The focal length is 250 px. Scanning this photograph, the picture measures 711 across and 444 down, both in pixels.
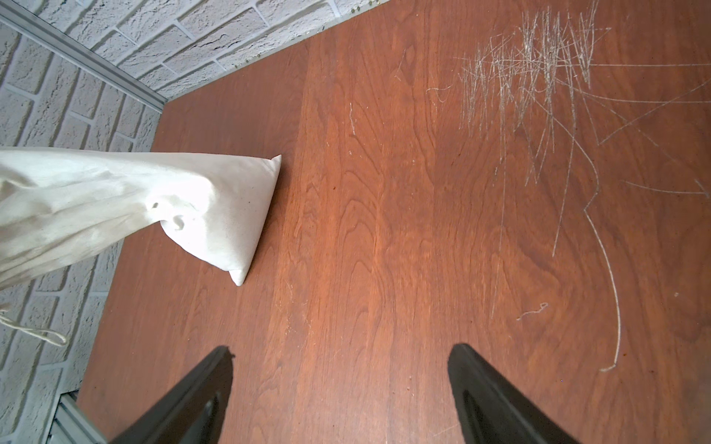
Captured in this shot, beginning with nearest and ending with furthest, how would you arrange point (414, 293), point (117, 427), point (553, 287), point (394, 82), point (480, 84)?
point (553, 287) → point (414, 293) → point (480, 84) → point (394, 82) → point (117, 427)

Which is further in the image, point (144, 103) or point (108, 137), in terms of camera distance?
point (144, 103)

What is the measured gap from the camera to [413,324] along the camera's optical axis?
9.95 inches

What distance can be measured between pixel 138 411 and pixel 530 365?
0.583 m

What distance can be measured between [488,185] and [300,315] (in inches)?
10.14

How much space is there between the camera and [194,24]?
50.0 cm

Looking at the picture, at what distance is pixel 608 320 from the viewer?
188 mm

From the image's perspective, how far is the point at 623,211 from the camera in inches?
7.84

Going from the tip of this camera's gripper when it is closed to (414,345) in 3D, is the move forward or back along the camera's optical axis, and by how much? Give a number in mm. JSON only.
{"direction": "forward", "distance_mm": 153}

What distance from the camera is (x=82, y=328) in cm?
59.3

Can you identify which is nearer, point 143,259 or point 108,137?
point 143,259

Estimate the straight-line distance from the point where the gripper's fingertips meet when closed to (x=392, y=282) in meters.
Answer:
0.187

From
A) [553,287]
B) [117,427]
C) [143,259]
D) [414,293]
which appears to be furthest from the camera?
[143,259]

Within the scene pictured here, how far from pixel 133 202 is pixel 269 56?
36.6cm

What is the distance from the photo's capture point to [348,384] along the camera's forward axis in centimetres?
26.9

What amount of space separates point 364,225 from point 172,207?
0.240 m

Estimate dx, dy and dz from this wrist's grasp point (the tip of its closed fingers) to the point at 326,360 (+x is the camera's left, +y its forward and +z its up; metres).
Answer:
(0.019, 0.192, -0.103)

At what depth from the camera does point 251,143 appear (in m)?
0.457

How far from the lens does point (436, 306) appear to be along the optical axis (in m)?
0.247

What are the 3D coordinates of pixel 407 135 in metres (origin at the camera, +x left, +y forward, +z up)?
(-0.080, 0.309, 0.096)

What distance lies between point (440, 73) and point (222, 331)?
45.1 centimetres

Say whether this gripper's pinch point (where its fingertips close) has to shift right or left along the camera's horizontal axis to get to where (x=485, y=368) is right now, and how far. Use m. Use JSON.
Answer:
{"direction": "right", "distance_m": 0.045}

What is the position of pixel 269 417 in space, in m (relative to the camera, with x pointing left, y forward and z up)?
(0.090, 0.304, -0.228)

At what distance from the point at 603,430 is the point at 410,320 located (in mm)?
146

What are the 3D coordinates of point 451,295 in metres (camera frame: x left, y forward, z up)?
(-0.106, 0.243, -0.070)

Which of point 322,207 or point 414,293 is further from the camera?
point 322,207

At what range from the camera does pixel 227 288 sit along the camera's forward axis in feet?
1.291
